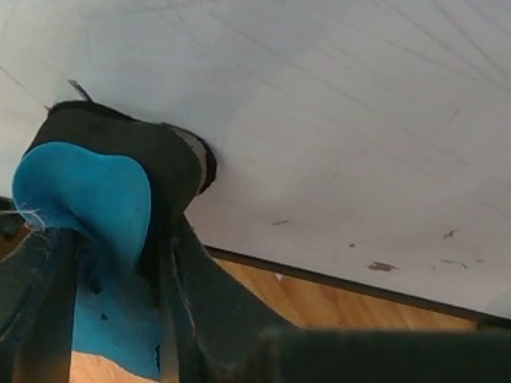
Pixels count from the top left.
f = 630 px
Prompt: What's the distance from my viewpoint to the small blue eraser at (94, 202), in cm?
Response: 11.6 cm

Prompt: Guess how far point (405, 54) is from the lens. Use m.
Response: 0.101 m

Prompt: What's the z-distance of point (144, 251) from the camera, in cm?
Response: 11.7 cm

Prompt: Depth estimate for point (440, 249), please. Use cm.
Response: 15.9 cm

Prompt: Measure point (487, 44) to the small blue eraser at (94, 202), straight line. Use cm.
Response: 7.1 cm

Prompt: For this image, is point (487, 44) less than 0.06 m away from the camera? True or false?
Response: false

